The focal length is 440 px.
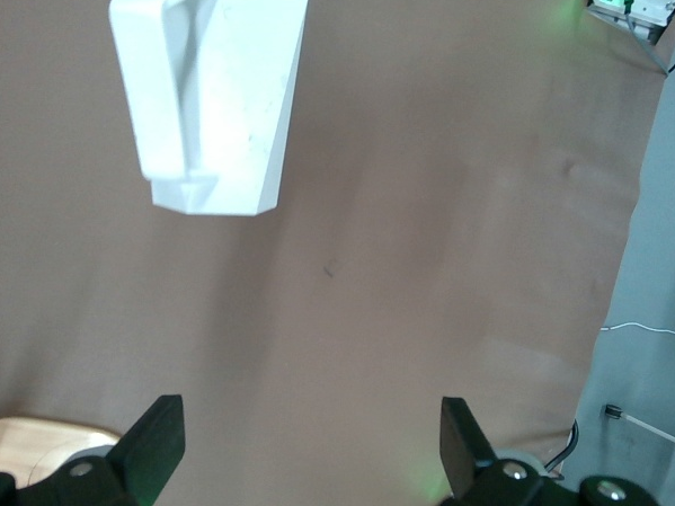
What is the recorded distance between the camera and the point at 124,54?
0.16 m

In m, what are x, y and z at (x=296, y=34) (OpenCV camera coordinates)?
(-0.017, -0.090, 0.179)

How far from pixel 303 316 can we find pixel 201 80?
0.49m

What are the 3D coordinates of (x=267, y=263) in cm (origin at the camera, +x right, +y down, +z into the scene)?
(-9.9, 1.5, 62.2)

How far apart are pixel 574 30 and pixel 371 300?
0.58 m

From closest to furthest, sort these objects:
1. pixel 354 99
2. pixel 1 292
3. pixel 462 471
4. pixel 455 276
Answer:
pixel 462 471, pixel 1 292, pixel 354 99, pixel 455 276

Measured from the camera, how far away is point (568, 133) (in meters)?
0.75

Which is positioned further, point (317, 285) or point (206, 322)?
point (317, 285)

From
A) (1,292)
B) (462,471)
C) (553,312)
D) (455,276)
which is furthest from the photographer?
(553,312)

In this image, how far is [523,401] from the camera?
73.5cm

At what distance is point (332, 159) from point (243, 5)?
47.5 cm

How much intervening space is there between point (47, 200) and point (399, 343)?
1.714 feet

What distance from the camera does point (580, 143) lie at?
754mm

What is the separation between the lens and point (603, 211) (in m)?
0.77

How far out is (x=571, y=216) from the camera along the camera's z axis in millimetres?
751

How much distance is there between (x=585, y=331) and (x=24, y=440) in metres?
0.86

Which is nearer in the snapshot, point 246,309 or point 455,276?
point 246,309

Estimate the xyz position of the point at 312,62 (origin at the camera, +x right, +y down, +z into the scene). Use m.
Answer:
(-0.036, -0.276, 0.635)

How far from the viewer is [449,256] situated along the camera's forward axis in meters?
0.69

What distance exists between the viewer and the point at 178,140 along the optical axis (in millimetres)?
173

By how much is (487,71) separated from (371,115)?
0.22 metres

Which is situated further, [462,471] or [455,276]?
[455,276]

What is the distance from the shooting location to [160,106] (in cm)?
16.8
